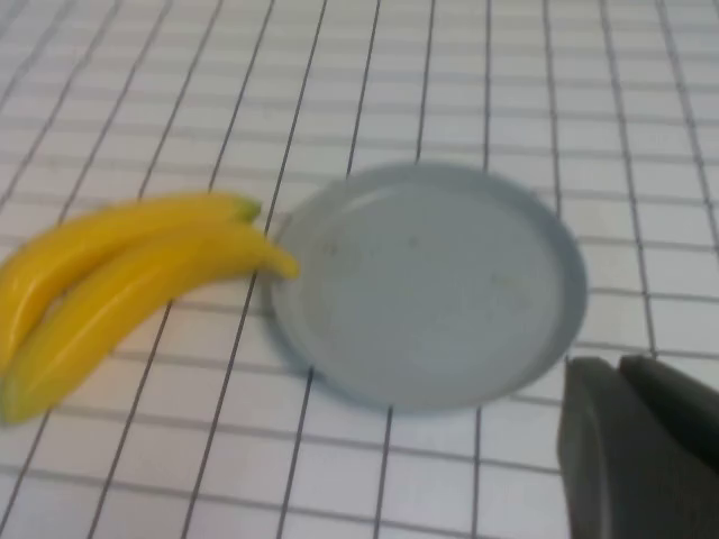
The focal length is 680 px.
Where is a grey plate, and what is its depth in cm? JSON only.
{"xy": [438, 297], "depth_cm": 41.9}
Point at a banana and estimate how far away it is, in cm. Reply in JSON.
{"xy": [63, 253], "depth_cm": 41.7}
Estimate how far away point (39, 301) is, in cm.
41.1
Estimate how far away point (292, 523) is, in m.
0.35
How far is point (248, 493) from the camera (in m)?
0.36
